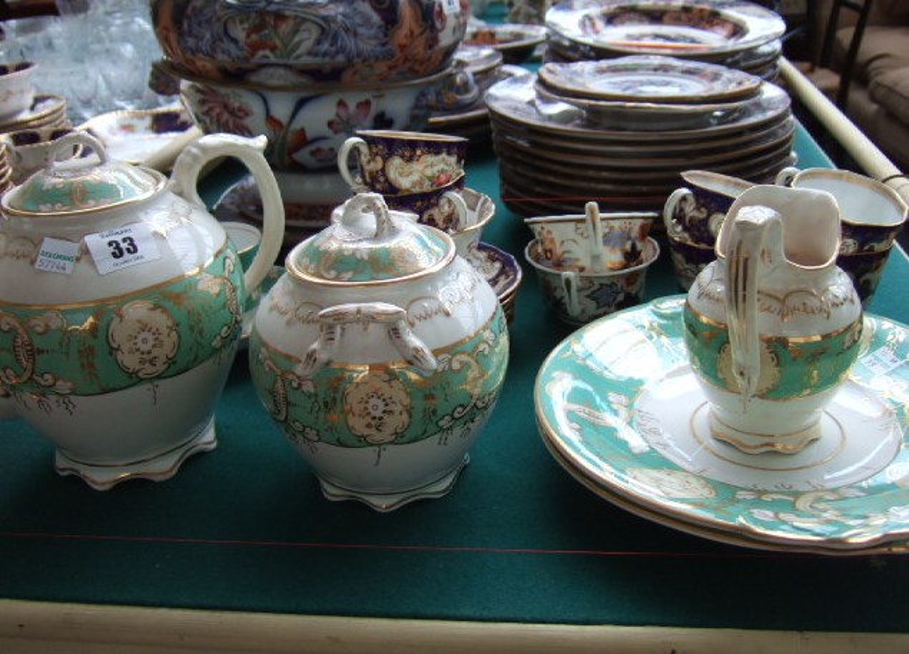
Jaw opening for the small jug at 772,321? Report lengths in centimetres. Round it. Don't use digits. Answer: Nine centimetres
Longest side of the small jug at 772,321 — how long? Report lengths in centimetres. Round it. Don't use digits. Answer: Thirteen centimetres
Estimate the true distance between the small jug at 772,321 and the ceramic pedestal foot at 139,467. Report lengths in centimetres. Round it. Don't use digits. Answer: Thirty-six centimetres
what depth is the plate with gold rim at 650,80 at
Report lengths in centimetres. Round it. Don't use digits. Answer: One hundred seven centimetres
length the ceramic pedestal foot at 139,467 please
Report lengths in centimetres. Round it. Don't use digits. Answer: Nine centimetres
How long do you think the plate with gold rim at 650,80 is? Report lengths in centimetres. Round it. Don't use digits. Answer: Eighteen centimetres
